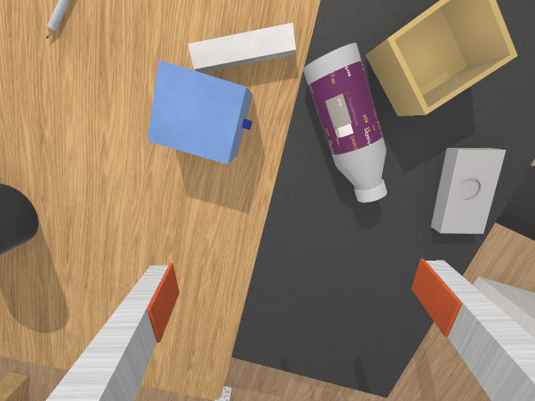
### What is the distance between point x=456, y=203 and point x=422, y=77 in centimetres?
13.6 centimetres.

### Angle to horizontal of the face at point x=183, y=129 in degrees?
0°.

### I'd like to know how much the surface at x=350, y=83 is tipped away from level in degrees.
11°.

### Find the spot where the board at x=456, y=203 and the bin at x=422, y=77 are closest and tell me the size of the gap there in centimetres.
5.9 centimetres.

